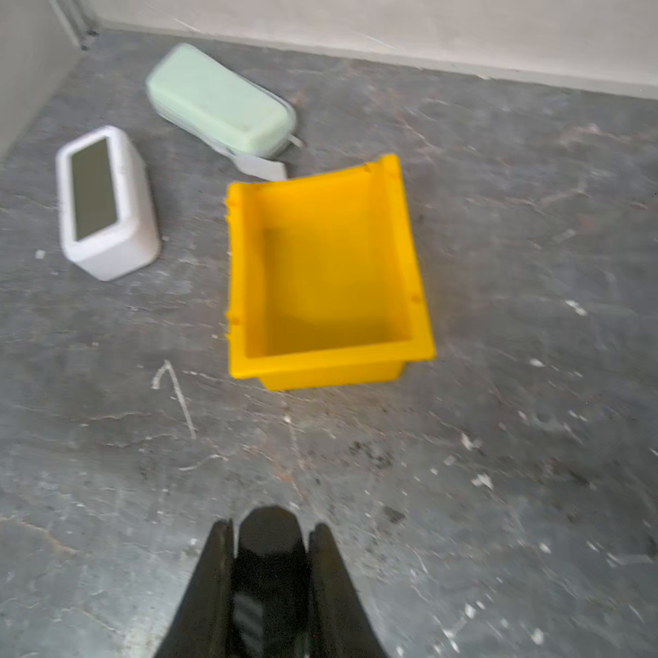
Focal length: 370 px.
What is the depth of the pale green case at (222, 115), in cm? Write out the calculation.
Actual span ≈ 7.9 cm
Edges: (206, 143), (245, 79)
Span in the image = √((245 - 206)² + (143 - 79)²) = 75 px
Depth = focal length × actual span / span in the image = 370 × 7.9 / 75 = 39.0 cm
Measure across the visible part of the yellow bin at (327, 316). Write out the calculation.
Actual span ≈ 12.0 cm
Edges: (230, 296), (416, 262)
Span in the image = √((416 - 230)² + (296 - 262)²) = 189 px
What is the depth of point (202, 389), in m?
0.308
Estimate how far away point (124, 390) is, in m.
0.321
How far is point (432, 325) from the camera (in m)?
0.291
